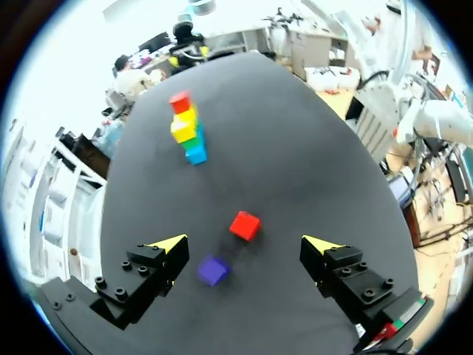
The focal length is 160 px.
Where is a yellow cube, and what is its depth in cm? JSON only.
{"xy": [182, 131], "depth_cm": 24.1}
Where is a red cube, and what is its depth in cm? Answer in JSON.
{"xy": [245, 225], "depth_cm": 20.5}
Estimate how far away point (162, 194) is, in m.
0.29
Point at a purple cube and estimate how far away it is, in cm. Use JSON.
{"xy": [212, 269], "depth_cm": 18.1}
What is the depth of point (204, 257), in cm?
21.9
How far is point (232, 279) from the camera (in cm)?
19.6
